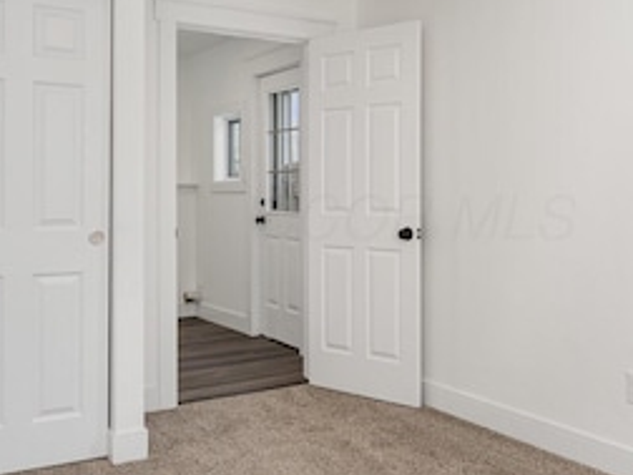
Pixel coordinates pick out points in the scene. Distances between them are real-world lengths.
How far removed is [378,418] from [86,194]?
5.99 ft

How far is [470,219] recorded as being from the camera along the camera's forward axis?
3.91 metres

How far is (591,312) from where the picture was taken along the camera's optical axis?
3171mm

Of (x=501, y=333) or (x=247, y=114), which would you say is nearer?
(x=501, y=333)

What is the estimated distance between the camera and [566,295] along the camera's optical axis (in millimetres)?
3304

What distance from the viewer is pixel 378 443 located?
3.59 meters

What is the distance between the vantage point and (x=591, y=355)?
317 centimetres

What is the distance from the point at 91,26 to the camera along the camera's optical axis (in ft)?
11.3

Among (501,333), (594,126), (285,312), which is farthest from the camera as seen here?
(285,312)

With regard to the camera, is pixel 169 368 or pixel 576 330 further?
pixel 169 368

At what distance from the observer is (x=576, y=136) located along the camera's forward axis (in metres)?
3.23

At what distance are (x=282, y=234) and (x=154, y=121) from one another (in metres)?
1.85

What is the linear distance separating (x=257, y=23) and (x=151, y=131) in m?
0.91

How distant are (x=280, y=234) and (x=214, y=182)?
4.27 ft

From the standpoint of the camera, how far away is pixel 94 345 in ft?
11.6

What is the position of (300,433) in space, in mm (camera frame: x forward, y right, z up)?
(3776, -59, -960)

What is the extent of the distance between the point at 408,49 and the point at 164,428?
2377 millimetres

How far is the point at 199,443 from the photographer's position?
370 centimetres

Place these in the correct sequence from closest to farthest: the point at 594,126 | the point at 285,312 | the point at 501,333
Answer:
the point at 594,126
the point at 501,333
the point at 285,312

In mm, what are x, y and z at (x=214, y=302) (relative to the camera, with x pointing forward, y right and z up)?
(7006, -876, -582)

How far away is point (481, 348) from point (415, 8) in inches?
77.3

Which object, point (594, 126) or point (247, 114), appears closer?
point (594, 126)

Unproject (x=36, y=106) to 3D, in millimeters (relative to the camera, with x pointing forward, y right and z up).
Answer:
(3378, -1168, 562)
